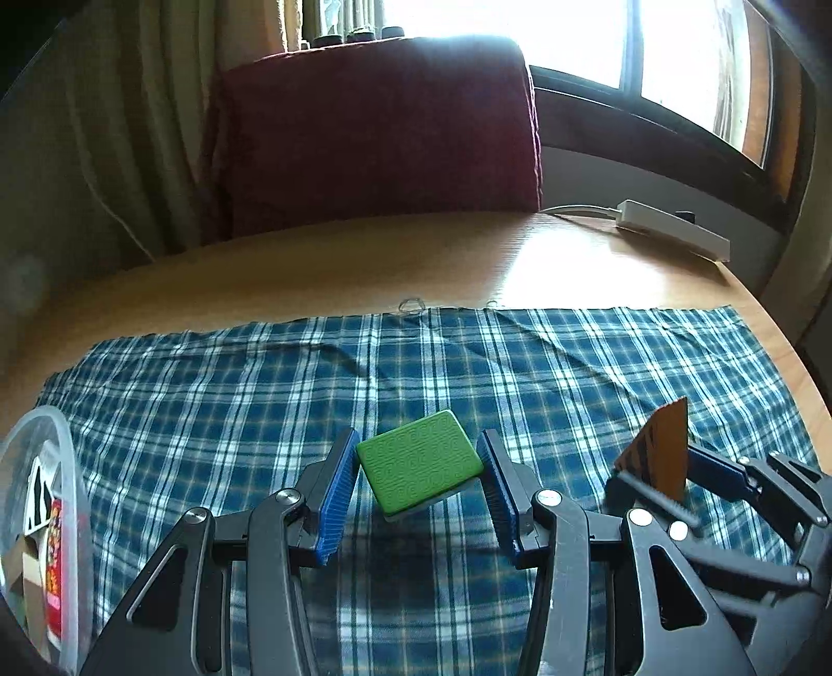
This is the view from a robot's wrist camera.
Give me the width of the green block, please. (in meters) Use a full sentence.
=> For the green block, the width is 0.036 metres.
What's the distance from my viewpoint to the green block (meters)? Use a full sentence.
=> The estimated depth of the green block from the camera is 0.097 metres.
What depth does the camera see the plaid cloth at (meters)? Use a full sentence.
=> The plaid cloth sits 0.164 metres from the camera.
